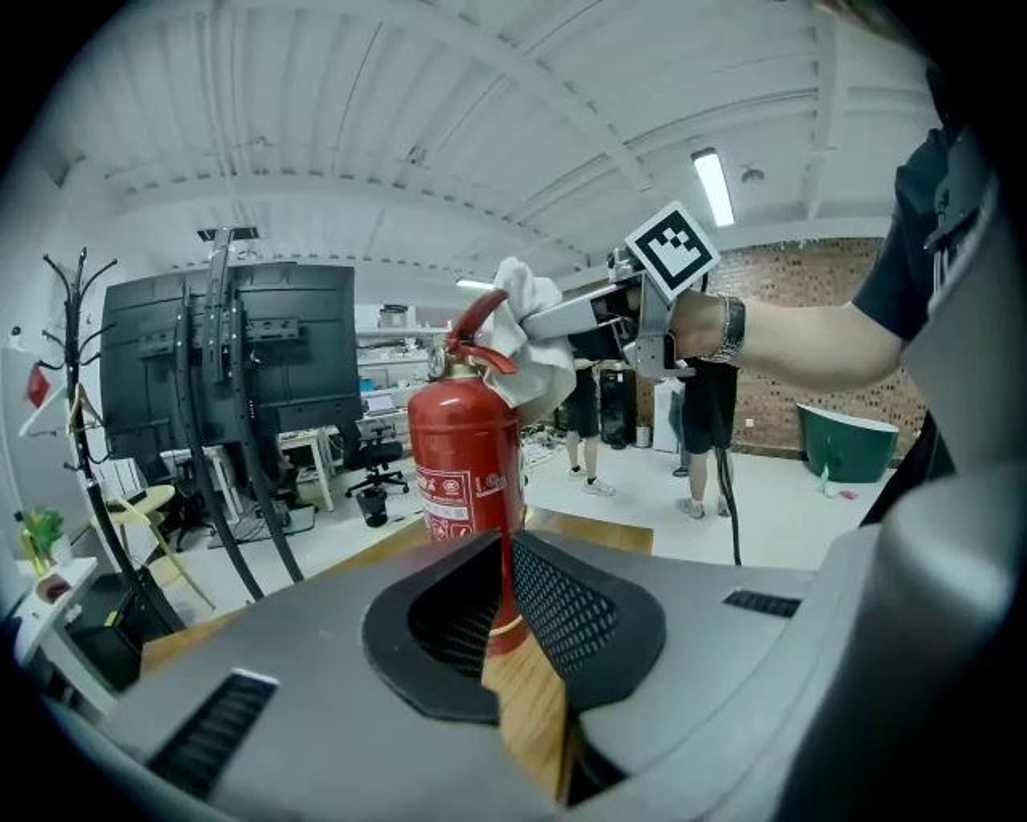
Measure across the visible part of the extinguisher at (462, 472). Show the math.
Actual span ≈ 10.5 cm
Endpoints: (418, 475), (519, 469)
Span in pixels = √((519 - 418)² + (475 - 469)²) = 101 px
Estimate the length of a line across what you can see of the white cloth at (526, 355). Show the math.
Actual span ≈ 17.6 cm
Endpoints: (510, 257), (537, 420)
Span in pixels = √((537 - 510)² + (420 - 257)²) = 165 px
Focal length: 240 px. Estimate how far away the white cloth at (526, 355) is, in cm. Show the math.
Depth = focal length · actual span / span in pixels = 240 · 17.6 / 165 = 25.6 cm
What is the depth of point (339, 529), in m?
1.638
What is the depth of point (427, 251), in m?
2.924
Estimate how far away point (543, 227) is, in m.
2.539
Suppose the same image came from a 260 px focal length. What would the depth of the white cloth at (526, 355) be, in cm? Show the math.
Depth = focal length · actual span / span in pixels = 260 · 17.6 / 165 = 27.7 cm
